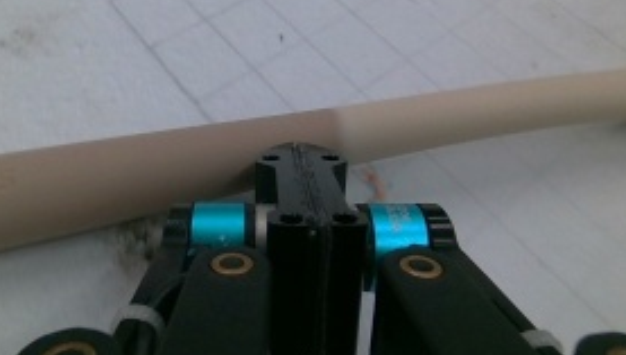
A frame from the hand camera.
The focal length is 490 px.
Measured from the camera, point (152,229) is 9.9 cm away.
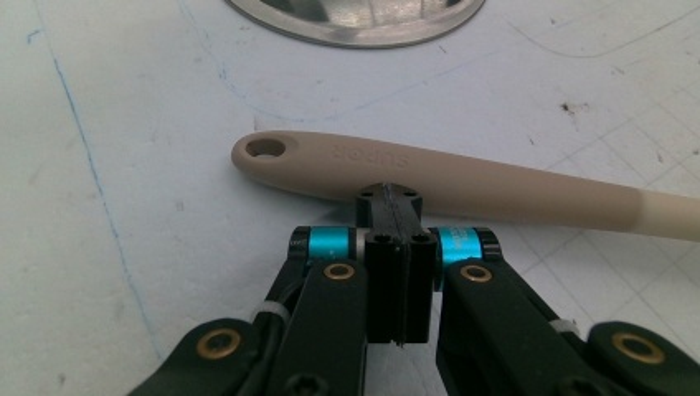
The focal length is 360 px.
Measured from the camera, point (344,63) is 15.3 cm away.
